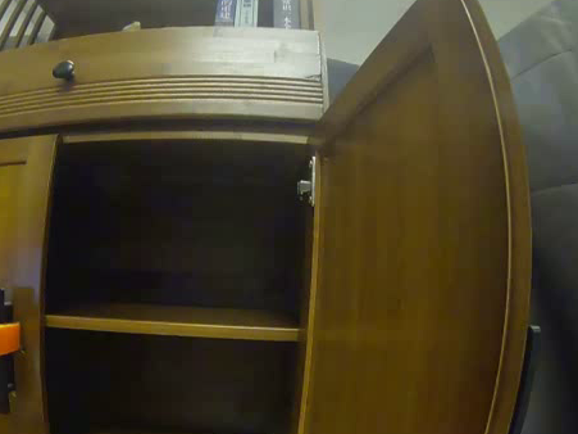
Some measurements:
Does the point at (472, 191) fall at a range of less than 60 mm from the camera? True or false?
False
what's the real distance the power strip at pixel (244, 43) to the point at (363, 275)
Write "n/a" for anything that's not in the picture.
n/a
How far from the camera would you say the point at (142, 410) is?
Approximately 602 mm.
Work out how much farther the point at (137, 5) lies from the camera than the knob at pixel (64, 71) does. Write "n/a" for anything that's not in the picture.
Depth difference is 390 mm.
